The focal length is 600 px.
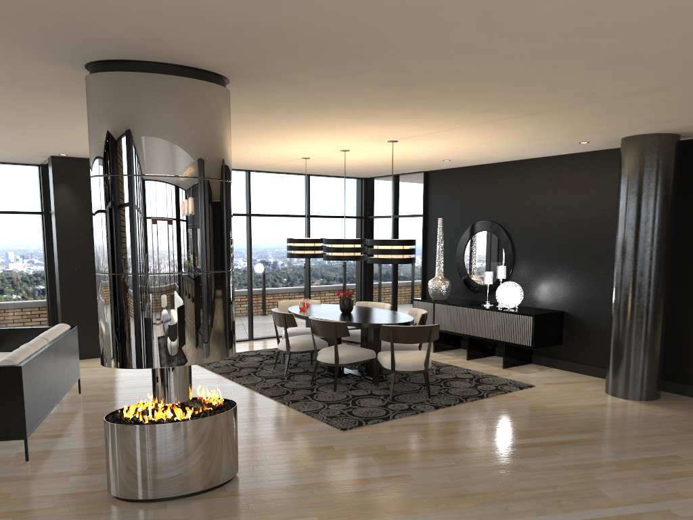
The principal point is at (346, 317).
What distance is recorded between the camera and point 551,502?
391 centimetres

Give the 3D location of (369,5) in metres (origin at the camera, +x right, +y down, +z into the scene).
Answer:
(0.10, -1.38, 2.65)

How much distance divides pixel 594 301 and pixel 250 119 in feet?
15.3

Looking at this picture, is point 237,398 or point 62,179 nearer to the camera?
point 237,398

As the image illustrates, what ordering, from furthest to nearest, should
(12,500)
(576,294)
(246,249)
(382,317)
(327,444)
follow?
(246,249) > (576,294) > (382,317) > (327,444) > (12,500)

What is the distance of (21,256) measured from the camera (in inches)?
349

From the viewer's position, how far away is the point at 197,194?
3.74 metres

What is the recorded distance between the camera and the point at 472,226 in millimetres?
8785

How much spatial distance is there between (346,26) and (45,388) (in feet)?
13.0

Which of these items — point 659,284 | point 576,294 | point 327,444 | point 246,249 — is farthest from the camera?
point 246,249

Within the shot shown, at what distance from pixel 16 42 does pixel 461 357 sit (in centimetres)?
666

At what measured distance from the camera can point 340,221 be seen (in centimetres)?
1058

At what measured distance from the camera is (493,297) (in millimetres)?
8607

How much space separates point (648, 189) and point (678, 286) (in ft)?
3.95

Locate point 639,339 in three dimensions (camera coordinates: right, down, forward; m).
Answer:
(3.06, 0.23, 6.23)

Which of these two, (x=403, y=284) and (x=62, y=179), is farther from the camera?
(x=403, y=284)

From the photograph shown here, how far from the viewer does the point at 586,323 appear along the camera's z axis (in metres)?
7.42

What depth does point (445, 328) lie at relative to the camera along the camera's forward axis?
8.60m

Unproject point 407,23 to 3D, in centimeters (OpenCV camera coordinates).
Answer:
(29, -141, 287)

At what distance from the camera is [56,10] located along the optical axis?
2720 mm

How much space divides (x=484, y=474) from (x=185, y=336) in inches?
92.3

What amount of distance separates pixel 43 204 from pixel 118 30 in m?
6.67

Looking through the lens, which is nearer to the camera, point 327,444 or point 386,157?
point 327,444
